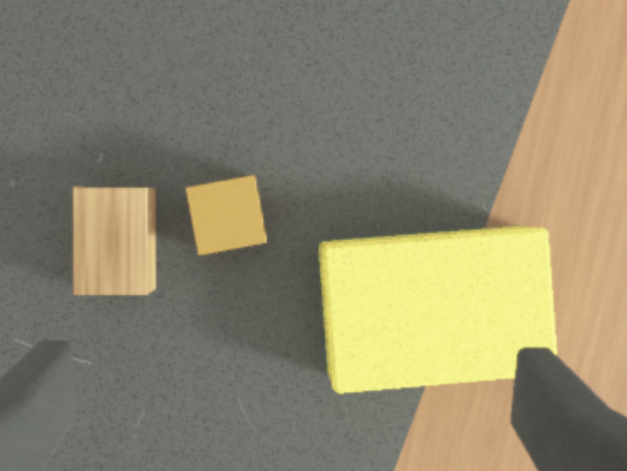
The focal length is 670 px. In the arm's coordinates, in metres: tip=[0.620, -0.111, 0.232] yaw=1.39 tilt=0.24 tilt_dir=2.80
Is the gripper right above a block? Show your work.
Block: at (227, 215)
Going straight down, the gripper lands at: (279, 270)
Error right in the image ≈ -0.024 m
Error up in the image ≈ 0.028 m
Image right, in the arm's axes = (cos(yaw), sin(yaw)) = (cos(1.39), sin(1.39)) = (0.180, 0.984)
Image up, in the arm's axes = (-sin(yaw), cos(yaw)) = (-0.984, 0.180)
Move = error right × image right + error up × image up = -0.024 × (0.180, 0.984) + 0.028 × (-0.984, 0.180) = (-0.032, -0.019) m
Goal = tip + move = (0.620, -0.111) + (-0.032, -0.019) = (0.588, -0.130) m
Length of the move = √((-0.032)² + (-0.019)²) = 0.037 m
Lined up (within 0.02 m)? 0.037 ≥ 0.02, so no
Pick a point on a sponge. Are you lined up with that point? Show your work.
Sponge: at (435, 305)
Going straight down, the gripper lands at: (279, 270)
Error right in the image ≈ 0.071 m
Error up in the image ≈ -0.012 m
Image right, in the arm's axes = (cos(yaw), sin(yaw)) = (cos(1.39), sin(1.39)) = (0.180, 0.984)
Image up, in the arm's axes = (-sin(yaw), cos(yaw)) = (-0.984, 0.180)
Move = error right × image right + error up × image up = 0.071 × (0.180, 0.984) + (-0.012) × (-0.984, 0.180) = (0.025, 0.068) m
Goal = tip + move = (0.620, -0.111) + (0.025, 0.068) = (0.645, -0.043) m
Length of the move = √(0.025² + 0.068²) = 0.072 m
Lined up (within 0.02 m)? 0.072 ≥ 0.02, so no
